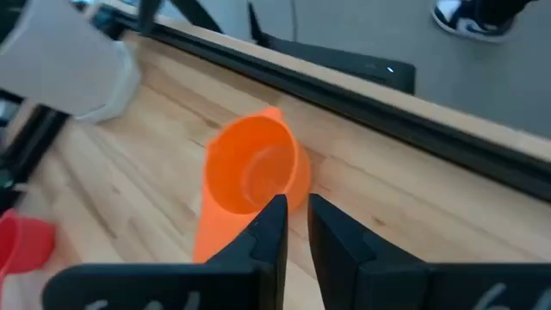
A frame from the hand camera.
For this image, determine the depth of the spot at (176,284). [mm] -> around 34 mm
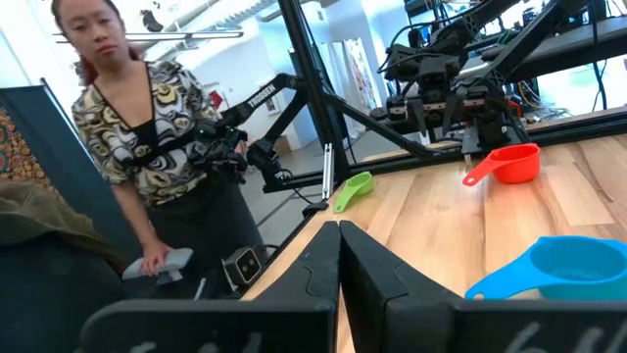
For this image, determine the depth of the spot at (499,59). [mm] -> around 617 mm
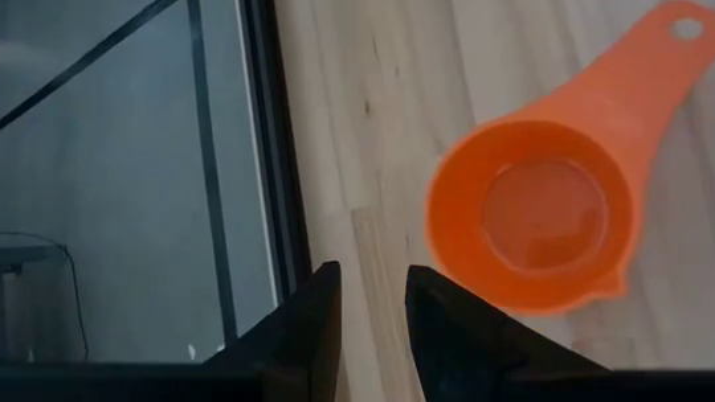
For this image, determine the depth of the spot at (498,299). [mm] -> around 196 mm
